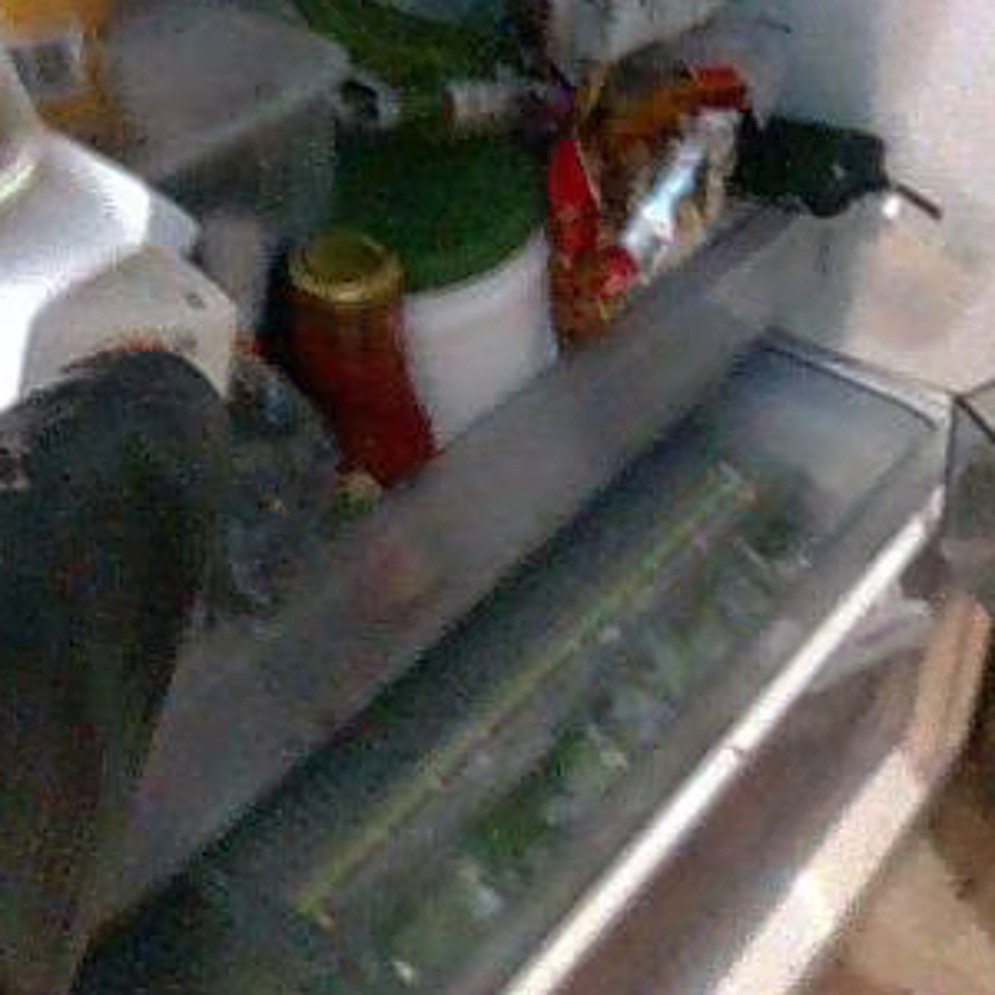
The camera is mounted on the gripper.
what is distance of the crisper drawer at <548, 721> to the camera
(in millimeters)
560
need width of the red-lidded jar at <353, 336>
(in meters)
0.041
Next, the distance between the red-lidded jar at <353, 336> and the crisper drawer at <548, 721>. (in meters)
0.192
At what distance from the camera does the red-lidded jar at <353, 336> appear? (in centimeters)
47.2
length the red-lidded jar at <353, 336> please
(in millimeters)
91
